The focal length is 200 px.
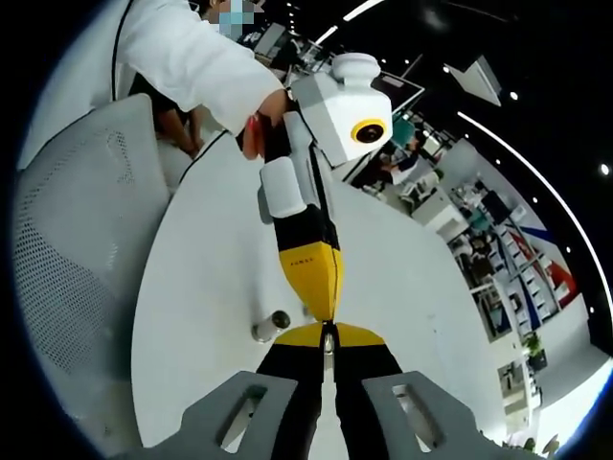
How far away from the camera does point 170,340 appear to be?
0.148 metres

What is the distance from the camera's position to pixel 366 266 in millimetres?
417

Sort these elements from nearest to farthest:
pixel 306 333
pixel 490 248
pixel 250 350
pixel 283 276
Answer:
pixel 306 333
pixel 250 350
pixel 283 276
pixel 490 248

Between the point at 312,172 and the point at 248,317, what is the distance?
0.185 metres

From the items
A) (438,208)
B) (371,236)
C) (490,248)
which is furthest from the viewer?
(490,248)

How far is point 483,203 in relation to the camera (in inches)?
114.01

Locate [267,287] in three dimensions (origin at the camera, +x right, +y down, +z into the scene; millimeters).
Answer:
(-68, 71, 264)

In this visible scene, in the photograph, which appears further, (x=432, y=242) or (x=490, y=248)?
(x=490, y=248)

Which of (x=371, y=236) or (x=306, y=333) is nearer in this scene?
(x=306, y=333)

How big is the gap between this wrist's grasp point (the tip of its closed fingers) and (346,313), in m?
0.198

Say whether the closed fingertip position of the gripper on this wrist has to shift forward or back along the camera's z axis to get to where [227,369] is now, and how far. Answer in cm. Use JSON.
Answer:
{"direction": "forward", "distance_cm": 4.0}

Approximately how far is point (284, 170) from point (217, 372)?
205 mm

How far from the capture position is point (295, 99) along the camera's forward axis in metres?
0.124

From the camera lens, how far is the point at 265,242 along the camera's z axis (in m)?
0.310

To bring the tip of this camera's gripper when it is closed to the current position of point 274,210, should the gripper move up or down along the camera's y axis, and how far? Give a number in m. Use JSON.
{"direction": "up", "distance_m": 0.075}

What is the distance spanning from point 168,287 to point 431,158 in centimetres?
587.0

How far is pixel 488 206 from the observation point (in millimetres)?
2785

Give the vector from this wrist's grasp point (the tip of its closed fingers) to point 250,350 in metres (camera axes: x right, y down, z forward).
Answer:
(-0.081, 0.069, 0.070)

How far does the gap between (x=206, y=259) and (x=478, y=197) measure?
193.10 inches

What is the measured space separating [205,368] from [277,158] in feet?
0.685

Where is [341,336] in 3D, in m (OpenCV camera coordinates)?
(0.012, 0.051, 0.093)

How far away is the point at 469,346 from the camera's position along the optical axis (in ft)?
1.560

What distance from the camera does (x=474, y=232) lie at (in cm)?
340.2

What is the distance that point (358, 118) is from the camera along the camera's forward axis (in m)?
0.125

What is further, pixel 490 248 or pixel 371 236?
pixel 490 248

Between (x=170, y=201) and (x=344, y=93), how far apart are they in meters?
0.279

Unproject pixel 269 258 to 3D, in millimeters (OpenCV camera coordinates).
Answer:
(-72, 35, 296)
